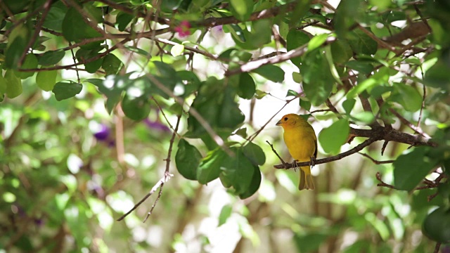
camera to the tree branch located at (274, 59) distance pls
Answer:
1.41 m
